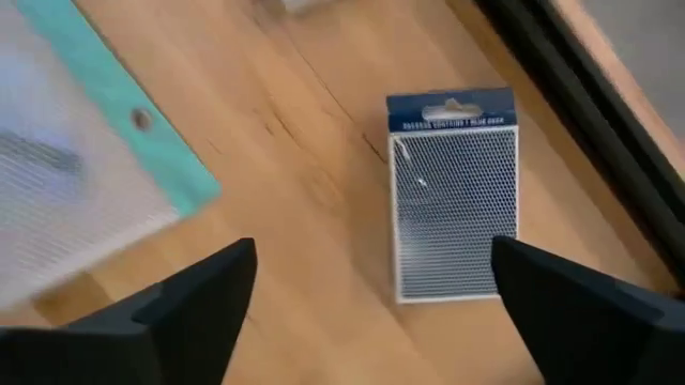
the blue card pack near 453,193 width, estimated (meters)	0.06
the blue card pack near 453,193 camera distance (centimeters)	17
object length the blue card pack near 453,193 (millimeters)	107
